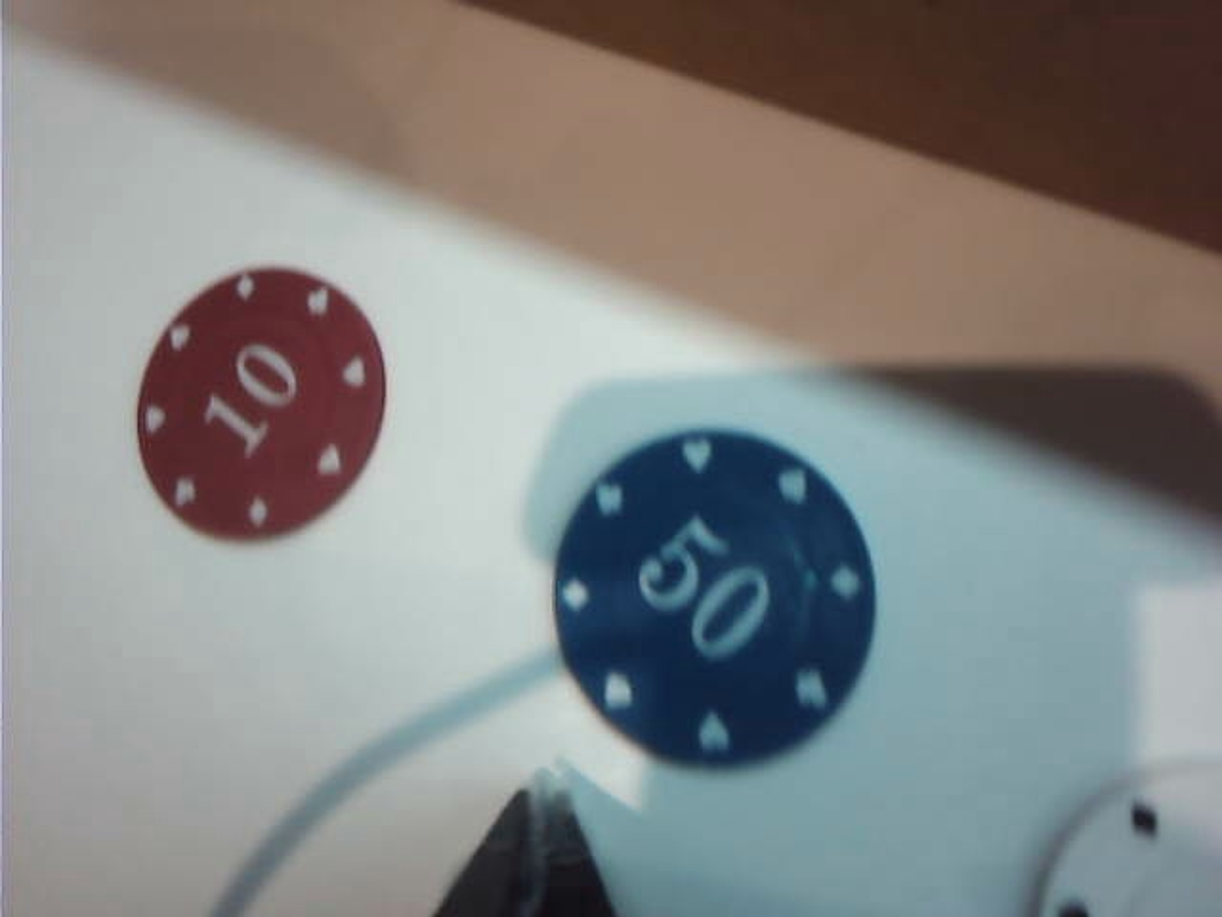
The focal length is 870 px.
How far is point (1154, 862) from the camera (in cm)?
9.0
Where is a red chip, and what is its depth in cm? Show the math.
Position in the image: (264, 381)
Opposite edges: (261, 270), (261, 535)
Apparent span = 535 - 270 = 265 px
Actual span: about 3.9 cm
Distance = focal length * actual span / apparent span = 870 * 3.9 / 265 = 12.8 cm
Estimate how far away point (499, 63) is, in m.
0.13
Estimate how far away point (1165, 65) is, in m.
0.10
